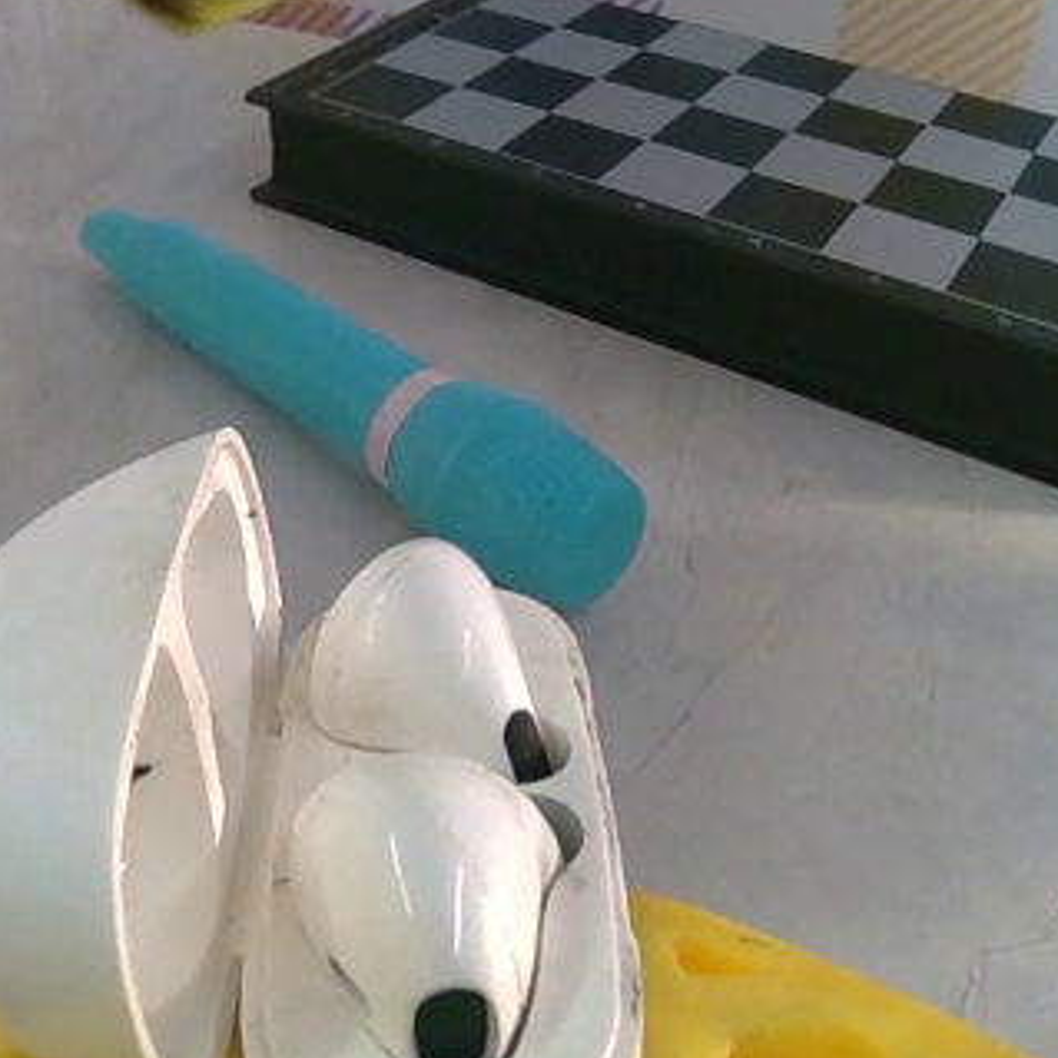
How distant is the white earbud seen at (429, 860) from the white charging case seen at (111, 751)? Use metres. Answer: 0.015 m.
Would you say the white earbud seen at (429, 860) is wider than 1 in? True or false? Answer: False.
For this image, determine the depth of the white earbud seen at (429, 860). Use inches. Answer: 2.4 in.
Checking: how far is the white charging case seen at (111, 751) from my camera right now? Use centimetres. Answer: 5.7 cm.
